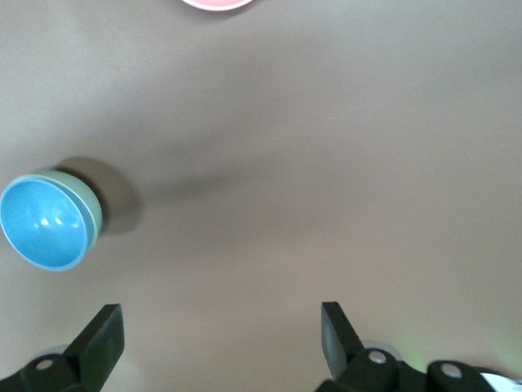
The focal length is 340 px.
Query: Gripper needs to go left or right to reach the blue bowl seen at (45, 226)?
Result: Left!
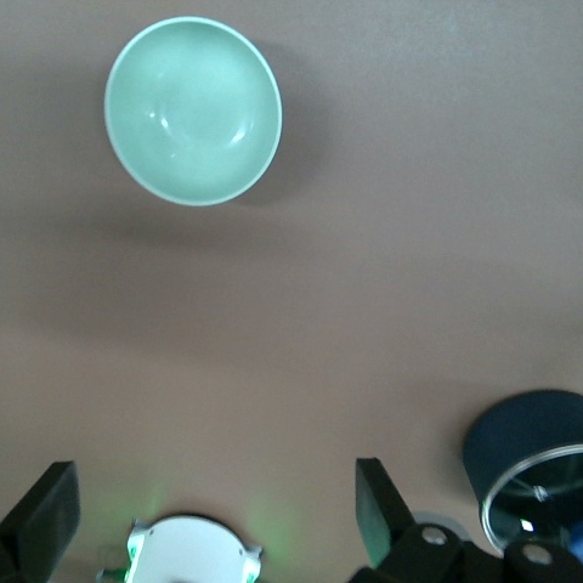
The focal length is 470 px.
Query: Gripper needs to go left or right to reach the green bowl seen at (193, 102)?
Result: Left!
